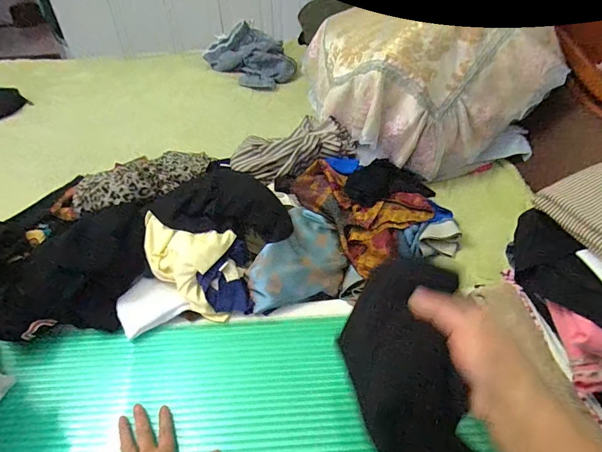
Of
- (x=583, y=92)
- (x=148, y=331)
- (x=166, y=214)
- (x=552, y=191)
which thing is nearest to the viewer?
(x=552, y=191)

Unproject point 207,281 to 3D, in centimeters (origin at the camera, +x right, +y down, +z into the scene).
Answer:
(-16.6, 10.0, 66.5)

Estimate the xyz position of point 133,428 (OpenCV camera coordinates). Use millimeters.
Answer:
(-233, 283, 520)

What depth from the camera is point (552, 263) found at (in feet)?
1.558

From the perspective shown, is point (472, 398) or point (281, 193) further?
point (281, 193)

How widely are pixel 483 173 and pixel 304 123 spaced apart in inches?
19.77

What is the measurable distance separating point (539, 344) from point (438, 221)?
0.355 m

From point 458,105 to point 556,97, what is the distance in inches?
9.86

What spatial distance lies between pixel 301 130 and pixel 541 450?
0.913 metres

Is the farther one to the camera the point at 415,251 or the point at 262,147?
the point at 262,147

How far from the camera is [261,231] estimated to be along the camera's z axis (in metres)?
0.734

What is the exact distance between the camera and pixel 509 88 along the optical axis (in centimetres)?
82.9

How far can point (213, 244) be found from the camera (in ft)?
2.260

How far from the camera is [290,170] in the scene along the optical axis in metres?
0.939

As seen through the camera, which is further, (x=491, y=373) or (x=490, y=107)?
(x=490, y=107)

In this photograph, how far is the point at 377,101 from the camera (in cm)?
83.6

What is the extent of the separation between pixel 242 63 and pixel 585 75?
1.176 meters

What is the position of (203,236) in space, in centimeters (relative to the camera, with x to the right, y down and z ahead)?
(-18.2, 1.9, 69.8)

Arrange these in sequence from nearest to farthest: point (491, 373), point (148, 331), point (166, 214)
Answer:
point (491, 373)
point (148, 331)
point (166, 214)

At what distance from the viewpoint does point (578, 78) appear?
854mm

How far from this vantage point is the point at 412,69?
2.650ft

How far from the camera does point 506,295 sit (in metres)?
0.566

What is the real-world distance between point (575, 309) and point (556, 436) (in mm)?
253
